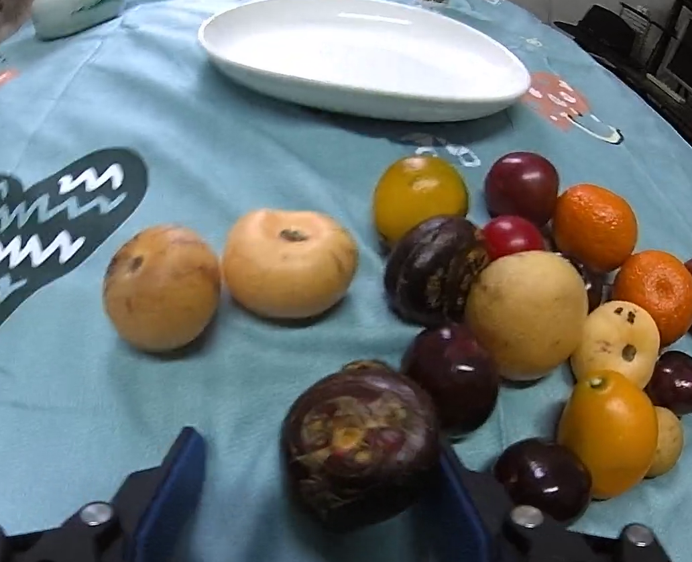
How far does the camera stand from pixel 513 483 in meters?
0.098

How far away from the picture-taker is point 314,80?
0.657 feet

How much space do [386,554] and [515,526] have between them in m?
0.046

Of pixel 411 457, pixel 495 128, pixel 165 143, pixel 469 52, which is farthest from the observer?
pixel 469 52

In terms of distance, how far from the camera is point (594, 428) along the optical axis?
0.331ft

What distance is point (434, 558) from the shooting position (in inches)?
3.73

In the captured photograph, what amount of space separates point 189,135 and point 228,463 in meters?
0.180

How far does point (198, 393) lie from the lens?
0.122m

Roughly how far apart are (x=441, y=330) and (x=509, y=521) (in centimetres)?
6.2

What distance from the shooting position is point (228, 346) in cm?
13.4

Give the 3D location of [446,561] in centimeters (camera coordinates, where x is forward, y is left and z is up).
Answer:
(9.4, -3.1, -7.8)

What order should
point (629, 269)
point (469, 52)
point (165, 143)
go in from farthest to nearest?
point (469, 52) > point (165, 143) > point (629, 269)

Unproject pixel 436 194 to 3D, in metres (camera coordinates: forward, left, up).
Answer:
(0.151, -0.034, 0.033)

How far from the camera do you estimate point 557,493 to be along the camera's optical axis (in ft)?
0.298

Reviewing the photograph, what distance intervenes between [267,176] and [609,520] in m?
0.206

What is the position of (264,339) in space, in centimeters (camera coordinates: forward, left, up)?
(13.8, 2.8, -2.0)

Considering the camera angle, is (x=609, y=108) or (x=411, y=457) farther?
(x=609, y=108)

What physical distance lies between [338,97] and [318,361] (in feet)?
0.482

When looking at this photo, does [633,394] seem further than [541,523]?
Yes

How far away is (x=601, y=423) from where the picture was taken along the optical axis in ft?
0.328

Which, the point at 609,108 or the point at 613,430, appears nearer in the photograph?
the point at 613,430

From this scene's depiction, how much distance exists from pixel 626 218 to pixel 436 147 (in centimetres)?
11.7

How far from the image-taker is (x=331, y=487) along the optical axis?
3.52 inches
